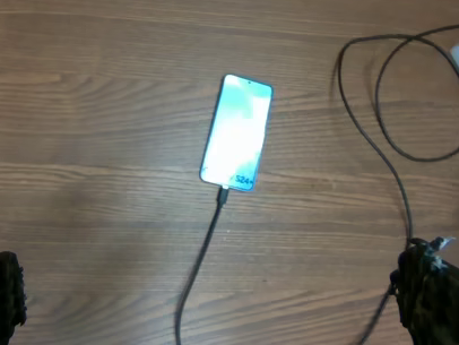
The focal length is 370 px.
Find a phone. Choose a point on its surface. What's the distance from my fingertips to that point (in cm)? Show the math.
Where the fingertips would meet: pixel (196, 272), depth ≈ 9.5 cm
Phone: pixel (230, 165), depth ≈ 50.6 cm
Forward = object depth - fingertip depth = 50.6 - 9.5 = 41.1 cm
Right of the fingertips ≈ 4.2 cm
Down from the fingertips ≈ -0.1 cm
Distance = sqrt(forward^2 + right^2 + down^2) = sqrt(41.1^2 + 4.2^2 + (-0.1)^2) = 41.3 cm
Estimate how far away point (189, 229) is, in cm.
49.0
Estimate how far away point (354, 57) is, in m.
0.579
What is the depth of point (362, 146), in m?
0.554
